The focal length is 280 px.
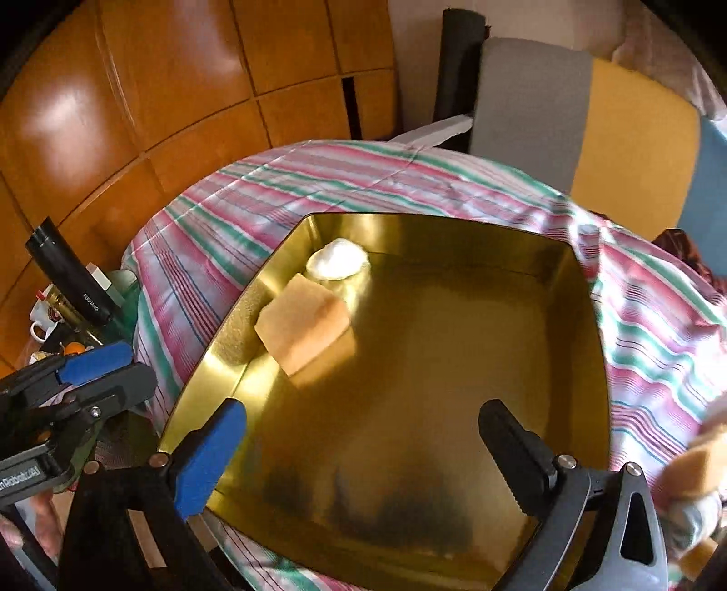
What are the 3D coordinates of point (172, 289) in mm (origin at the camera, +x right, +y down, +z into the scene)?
(-262, -40, 323)

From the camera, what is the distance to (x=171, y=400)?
21.7 cm

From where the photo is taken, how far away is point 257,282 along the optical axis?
0.744 ft

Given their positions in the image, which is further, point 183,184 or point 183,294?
point 183,184

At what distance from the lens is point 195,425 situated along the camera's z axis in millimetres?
170

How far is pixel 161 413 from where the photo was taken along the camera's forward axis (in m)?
0.212

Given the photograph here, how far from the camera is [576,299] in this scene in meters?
0.182

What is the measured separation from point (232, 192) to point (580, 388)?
62.7 cm

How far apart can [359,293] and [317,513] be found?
19.1 cm

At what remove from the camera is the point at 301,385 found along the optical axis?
0.214 metres

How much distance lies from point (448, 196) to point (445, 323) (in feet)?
0.724

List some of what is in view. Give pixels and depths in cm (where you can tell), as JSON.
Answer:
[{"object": "yellow sponge", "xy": [303, 328], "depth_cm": 21.2}, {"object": "gold tray", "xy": [582, 346], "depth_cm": 16.4}, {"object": "black tube", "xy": [68, 277]}]

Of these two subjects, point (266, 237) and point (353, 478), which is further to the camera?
point (266, 237)

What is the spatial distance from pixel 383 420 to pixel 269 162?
0.629 meters

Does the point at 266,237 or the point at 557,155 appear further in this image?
the point at 557,155

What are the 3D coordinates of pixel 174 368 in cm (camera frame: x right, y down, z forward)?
(-19.5, 5.2, 24.0)

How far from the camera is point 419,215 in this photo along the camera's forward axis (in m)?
0.246

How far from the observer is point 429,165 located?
405mm
